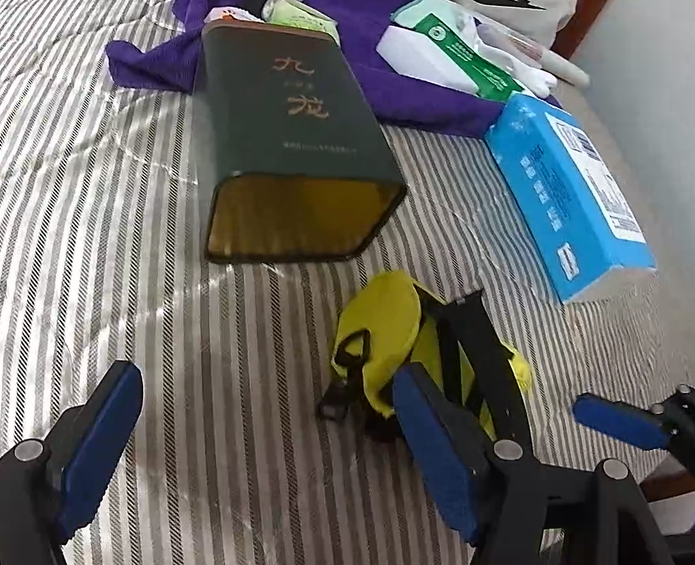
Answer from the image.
the surface at (603,152) depth estimate: 48 cm
range the surface at (456,451) to the surface at (329,285): 13 cm
greater camera distance (the surface at (122,418), the surface at (329,285)): the surface at (329,285)
